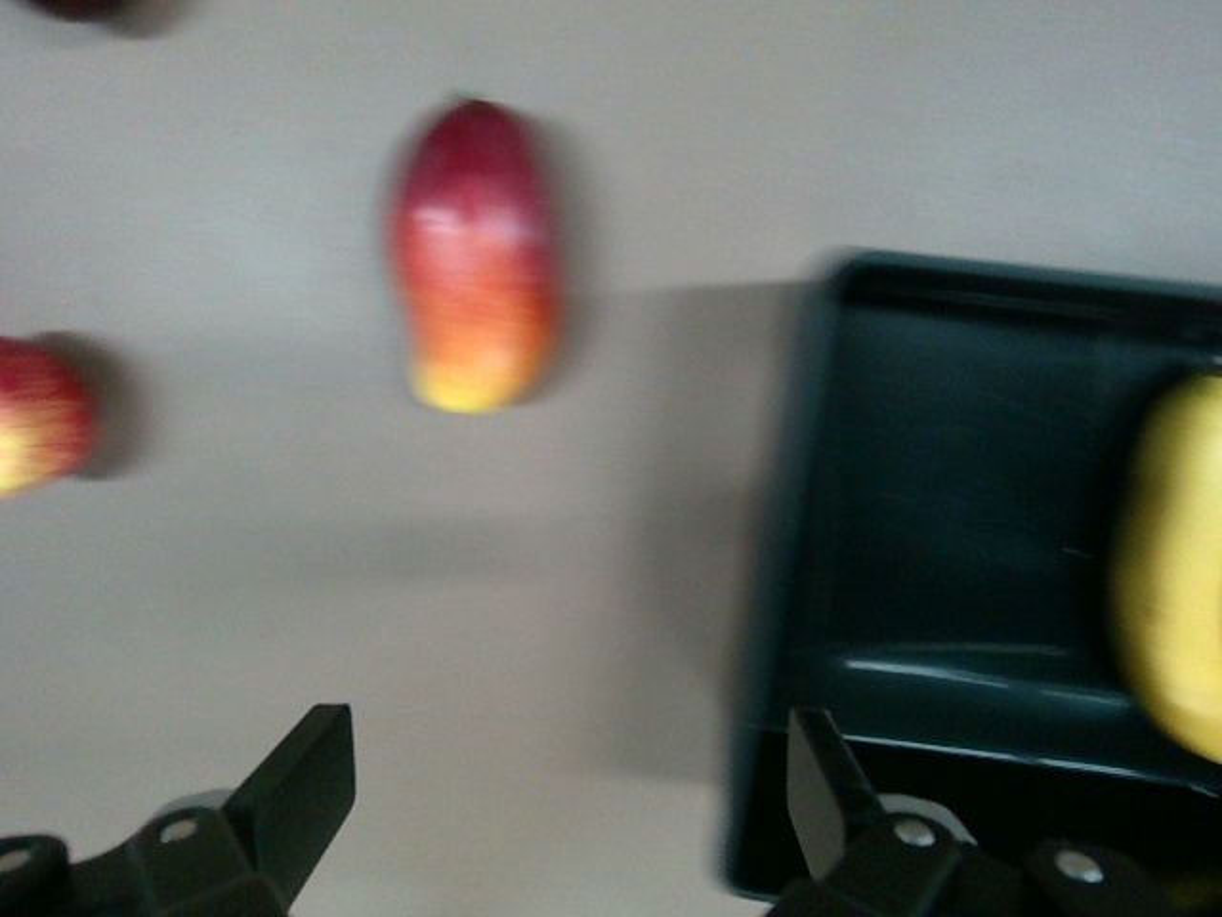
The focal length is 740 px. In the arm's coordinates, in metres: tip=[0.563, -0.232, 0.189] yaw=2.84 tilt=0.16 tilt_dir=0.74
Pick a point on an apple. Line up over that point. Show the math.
Apple: at (37, 411)
Where the gripper would land: (628, 505)
Error right in the image ≈ -0.247 m
Error up in the image ≈ 0.055 m
Image right, in the arm's axes = (cos(yaw), sin(yaw)) = (cos(2.84), sin(2.84)) = (-0.955, 0.297)
Image up, in the arm's axes = (-sin(yaw), cos(yaw)) = (-0.297, -0.955)
Move = error right × image right + error up × image up = -0.247 × (-0.955, 0.297) + 0.055 × (-0.297, -0.955) = (0.220, -0.126) m
Goal = tip + move = (0.563, -0.232) + (0.220, -0.126) = (0.783, -0.358) m
Length of the move = √(0.220² + (-0.126)²) = 0.254 m
Lined up already (within 0.02 m)? 0.254 ≥ 0.02, so no
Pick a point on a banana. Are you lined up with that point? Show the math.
Banana: at (1177, 595)
Where the gripper would land: (628, 505)
Error right in the image ≈ 0.232 m
Error up in the image ≈ -0.027 m
Image right, in the arm's axes = (cos(yaw), sin(yaw)) = (cos(2.84), sin(2.84)) = (-0.955, 0.297)
Image up, in the arm's axes = (-sin(yaw), cos(yaw)) = (-0.297, -0.955)
Move = error right × image right + error up × image up = 0.232 × (-0.955, 0.297) + (-0.027) × (-0.297, -0.955) = (-0.214, 0.095) m
Goal = tip + move = (0.563, -0.232) + (-0.214, 0.095) = (0.349, -0.137) m
Length of the move = √((-0.214)² + 0.095²) = 0.234 m
Lined up (within 0.02 m)? 0.234 ≥ 0.02, so no
